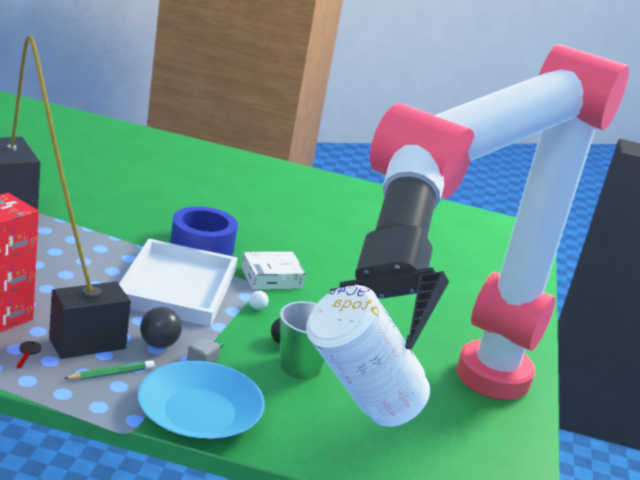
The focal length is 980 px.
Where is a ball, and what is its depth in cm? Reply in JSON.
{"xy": [161, 327], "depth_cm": 130.5}
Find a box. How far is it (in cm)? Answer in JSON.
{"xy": [273, 270], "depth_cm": 152.8}
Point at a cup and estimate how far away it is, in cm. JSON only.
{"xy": [297, 343], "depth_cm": 129.9}
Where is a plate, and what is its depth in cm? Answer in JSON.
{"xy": [201, 399], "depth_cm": 124.7}
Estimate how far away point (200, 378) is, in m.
1.274
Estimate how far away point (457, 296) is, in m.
1.619
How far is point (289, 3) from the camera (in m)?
2.698
